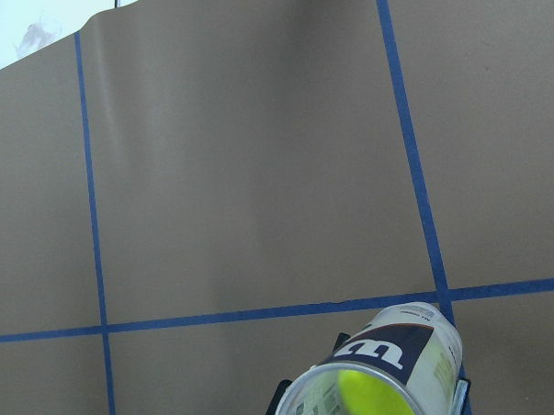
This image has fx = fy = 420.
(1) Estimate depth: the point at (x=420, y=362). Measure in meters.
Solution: 0.223m from the camera.
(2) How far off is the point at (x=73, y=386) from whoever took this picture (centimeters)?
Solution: Approximately 54.8cm.
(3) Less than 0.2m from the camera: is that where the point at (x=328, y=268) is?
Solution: No
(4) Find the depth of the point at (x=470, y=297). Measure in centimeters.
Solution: Approximately 35.8cm.
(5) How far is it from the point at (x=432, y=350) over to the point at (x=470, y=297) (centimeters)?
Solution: Around 12.9cm.
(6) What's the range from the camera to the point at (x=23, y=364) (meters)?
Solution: The depth is 0.590m.
